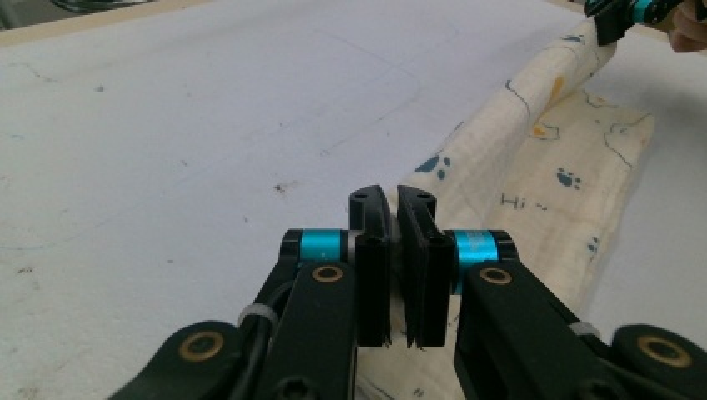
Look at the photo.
(1) Depth reading at pixel (467, 92) in centimeters? Answer in JSON.
Solution: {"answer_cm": 29.6}
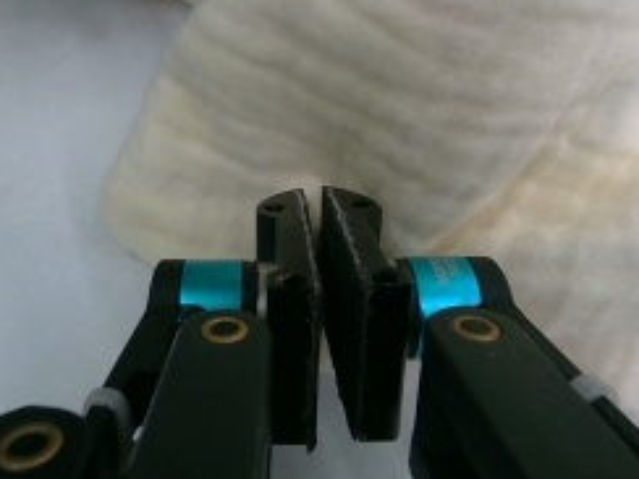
(2) Depth reading at pixel (239, 181) in centimeters? Answer in JSON.
Solution: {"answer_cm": 11.7}
